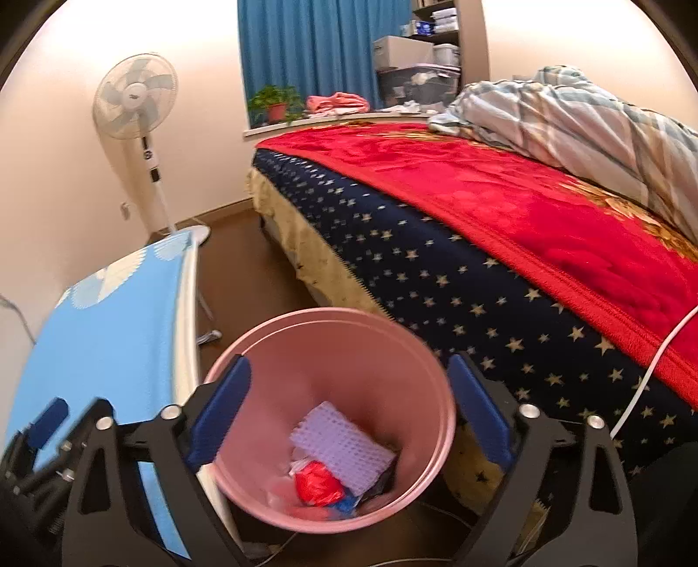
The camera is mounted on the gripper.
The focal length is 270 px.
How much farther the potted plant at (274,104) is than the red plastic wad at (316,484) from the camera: 44.9 inches.
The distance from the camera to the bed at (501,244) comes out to 6.8 inches.
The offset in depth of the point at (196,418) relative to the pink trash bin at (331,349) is -10.9 inches.
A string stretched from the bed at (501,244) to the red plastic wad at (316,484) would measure 15.1 inches.
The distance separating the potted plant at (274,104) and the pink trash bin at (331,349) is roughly 70.0 inches.
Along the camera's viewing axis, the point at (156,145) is 41.9 inches out.
